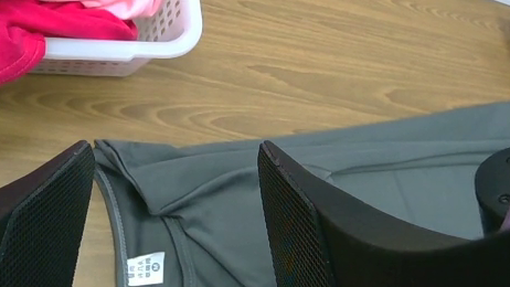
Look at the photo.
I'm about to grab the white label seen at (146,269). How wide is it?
I'd put it at 3.0 cm.

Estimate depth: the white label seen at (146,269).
It's about 35.3 cm away.

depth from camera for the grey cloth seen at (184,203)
Maybe 37.9 cm.

